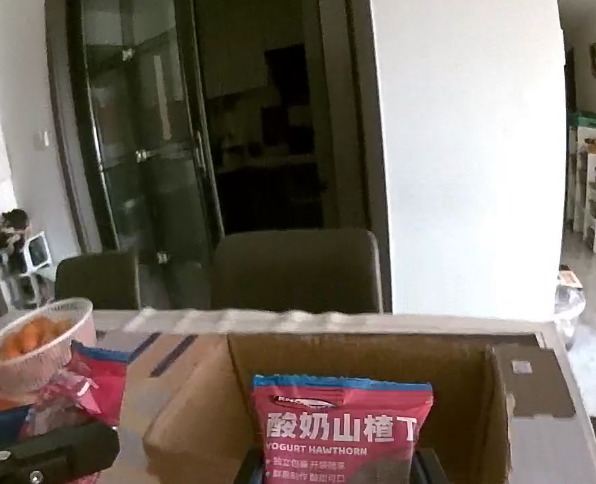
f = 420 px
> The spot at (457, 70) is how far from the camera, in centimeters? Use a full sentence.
Measured from the camera, the spot at (457, 70) is 119.5 centimeters away.
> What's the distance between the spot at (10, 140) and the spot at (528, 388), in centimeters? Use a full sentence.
The real-world distance between the spot at (10, 140) and the spot at (528, 388) is approximately 263.7 centimeters.
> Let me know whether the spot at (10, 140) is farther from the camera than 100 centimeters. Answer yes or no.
Yes
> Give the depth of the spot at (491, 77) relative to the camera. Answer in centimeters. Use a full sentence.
Seen from the camera, the spot at (491, 77) lies at a depth of 116.2 centimeters.
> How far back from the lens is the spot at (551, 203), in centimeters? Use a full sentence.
The z-distance from the camera to the spot at (551, 203) is 120.0 centimeters.
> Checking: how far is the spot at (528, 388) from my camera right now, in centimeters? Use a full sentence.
Seen from the camera, the spot at (528, 388) lies at a depth of 44.5 centimeters.
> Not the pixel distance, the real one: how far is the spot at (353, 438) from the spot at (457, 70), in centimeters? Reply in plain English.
Straight-line distance, the spot at (353, 438) to the spot at (457, 70): 134.1 centimeters.
